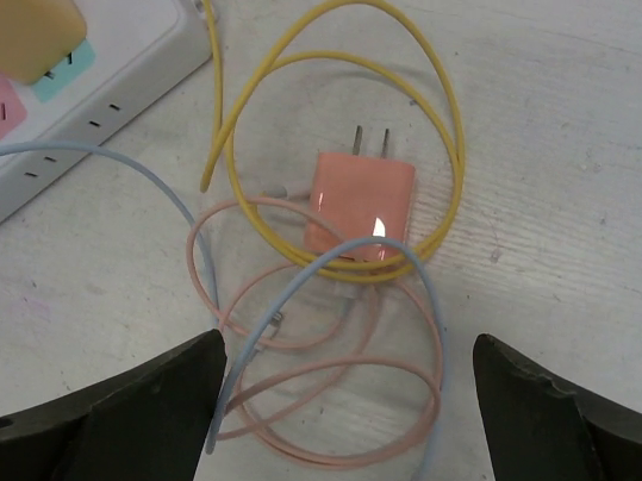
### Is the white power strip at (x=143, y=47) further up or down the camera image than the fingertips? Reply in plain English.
In the camera image, the white power strip at (x=143, y=47) appears further up.

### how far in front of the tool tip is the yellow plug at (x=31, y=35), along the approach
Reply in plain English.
About 0.115 meters, forward only.

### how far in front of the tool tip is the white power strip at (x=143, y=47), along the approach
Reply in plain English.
About 0.126 meters, forward only.

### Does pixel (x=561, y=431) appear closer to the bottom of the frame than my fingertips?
Yes.

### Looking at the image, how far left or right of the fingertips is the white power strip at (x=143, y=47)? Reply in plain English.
0.091 meters left, approximately.

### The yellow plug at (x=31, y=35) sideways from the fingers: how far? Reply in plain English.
0.129 meters left or so.

